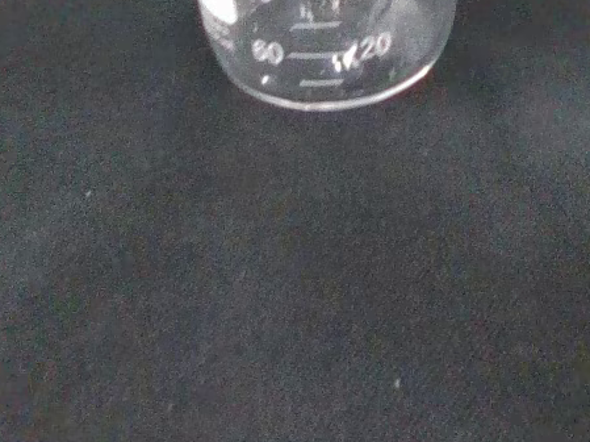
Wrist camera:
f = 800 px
Judging by eye, the point at [381, 399] is 4.3 in from the camera.
The z-distance from the camera to the point at [580, 171] is 5.3 in.
Looking through the camera, the point at [389, 313] is about 4.7 in away.
Measured from the camera, the point at [570, 325] is 4.5 in away.
The distance of the point at [260, 200] from the point at [570, 325] is about 2.1 in.
Looking through the camera, the point at [435, 133] is about 5.7 in away.
The point at [485, 122] is at a depth of 5.7 in.
The estimated depth of the point at [260, 200] from the camera is 5.4 in.
